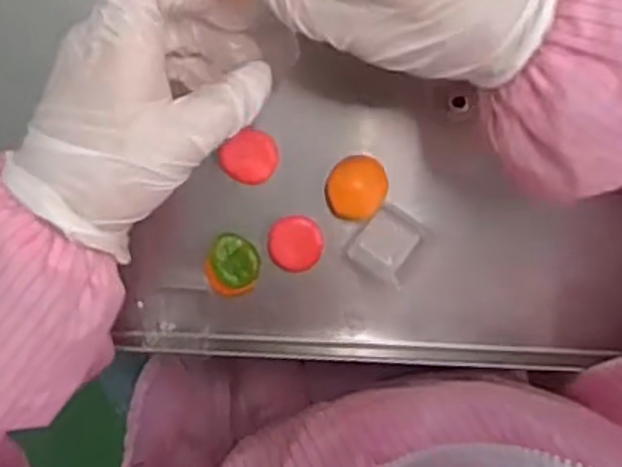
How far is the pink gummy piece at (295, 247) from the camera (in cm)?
44.1
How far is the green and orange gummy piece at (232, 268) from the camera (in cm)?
44.0
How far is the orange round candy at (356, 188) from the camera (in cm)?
43.1
